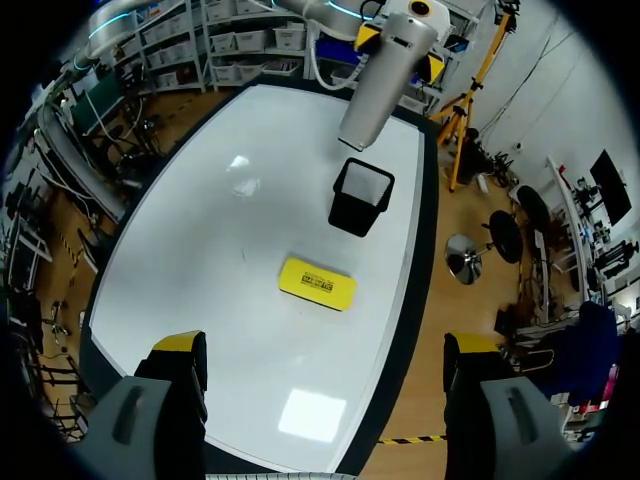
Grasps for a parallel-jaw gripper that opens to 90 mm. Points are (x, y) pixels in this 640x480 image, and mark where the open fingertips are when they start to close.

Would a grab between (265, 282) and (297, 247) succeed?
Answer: No

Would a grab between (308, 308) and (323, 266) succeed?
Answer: Yes

